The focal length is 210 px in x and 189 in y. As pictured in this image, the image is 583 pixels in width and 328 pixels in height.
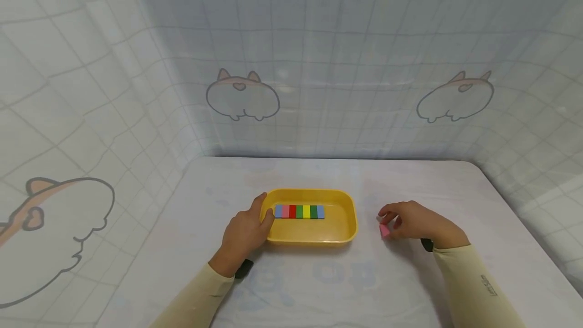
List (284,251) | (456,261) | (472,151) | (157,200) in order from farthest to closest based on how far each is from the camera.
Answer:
(472,151), (157,200), (284,251), (456,261)

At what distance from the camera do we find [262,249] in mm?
525

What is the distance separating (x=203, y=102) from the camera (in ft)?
2.013

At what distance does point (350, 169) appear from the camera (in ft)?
2.404

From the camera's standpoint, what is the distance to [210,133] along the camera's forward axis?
715 mm

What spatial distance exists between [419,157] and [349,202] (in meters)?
0.392

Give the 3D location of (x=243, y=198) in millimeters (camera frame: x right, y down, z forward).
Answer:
(-173, 117, 648)

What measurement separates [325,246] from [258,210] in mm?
197

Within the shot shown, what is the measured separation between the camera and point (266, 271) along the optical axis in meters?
0.491

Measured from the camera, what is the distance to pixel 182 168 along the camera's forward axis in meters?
0.714

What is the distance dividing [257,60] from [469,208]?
0.739 m

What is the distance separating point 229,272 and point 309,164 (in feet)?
1.473

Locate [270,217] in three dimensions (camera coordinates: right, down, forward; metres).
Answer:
(-0.068, 0.141, 0.503)

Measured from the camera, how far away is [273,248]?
0.527 metres

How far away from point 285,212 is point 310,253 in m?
0.135

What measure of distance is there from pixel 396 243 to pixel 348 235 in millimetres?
122

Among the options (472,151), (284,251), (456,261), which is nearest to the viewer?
(456,261)

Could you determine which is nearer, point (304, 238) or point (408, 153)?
point (304, 238)

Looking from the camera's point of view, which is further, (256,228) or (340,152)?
(340,152)

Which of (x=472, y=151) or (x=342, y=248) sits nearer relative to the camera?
(x=342, y=248)

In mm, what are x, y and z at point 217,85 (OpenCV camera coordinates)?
(-220, -235, 567)

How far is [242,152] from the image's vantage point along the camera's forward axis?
78.0cm

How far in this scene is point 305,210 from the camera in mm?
600
